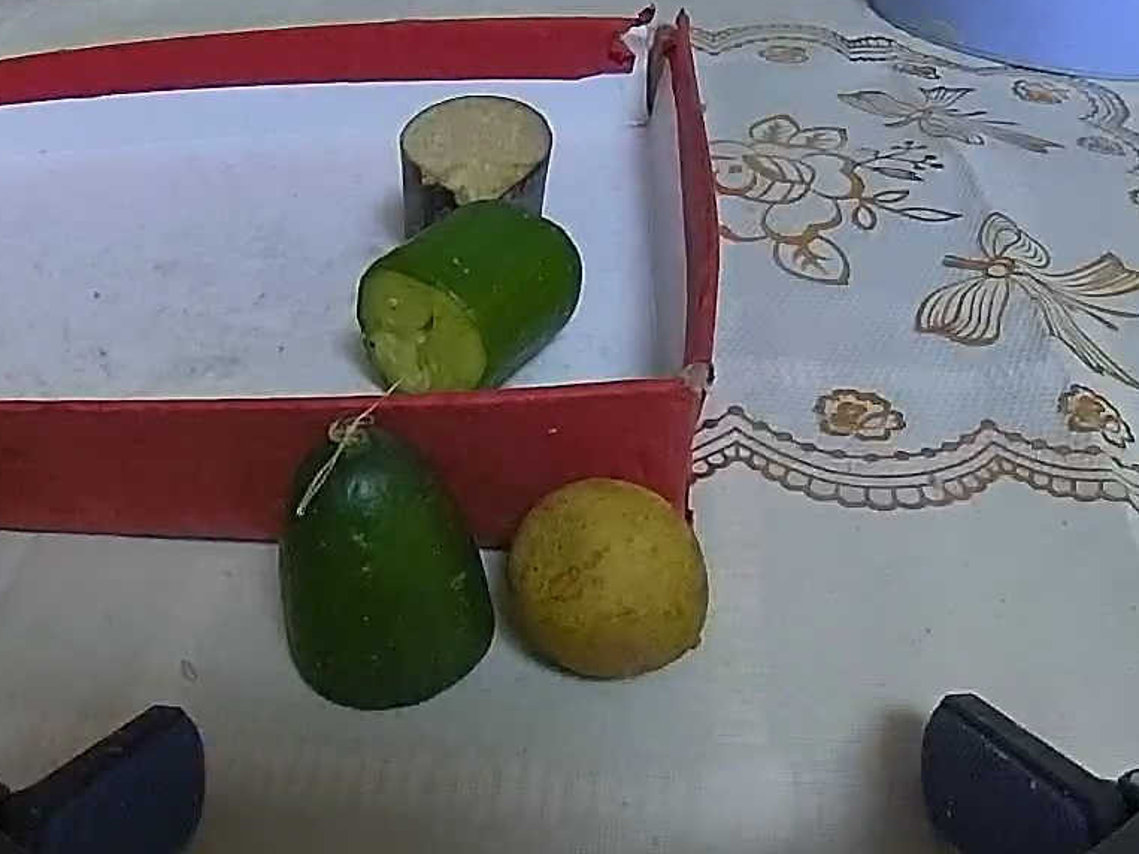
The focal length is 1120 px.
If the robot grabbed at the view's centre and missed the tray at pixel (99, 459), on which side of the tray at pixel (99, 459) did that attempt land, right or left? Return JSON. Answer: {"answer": "right"}
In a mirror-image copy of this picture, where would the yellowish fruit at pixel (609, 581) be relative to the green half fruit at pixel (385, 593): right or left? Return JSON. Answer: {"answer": "left"}
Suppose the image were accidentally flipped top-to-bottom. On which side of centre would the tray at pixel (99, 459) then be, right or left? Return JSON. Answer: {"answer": "left"}
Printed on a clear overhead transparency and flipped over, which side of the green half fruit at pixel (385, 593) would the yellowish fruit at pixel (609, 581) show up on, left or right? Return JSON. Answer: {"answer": "left"}
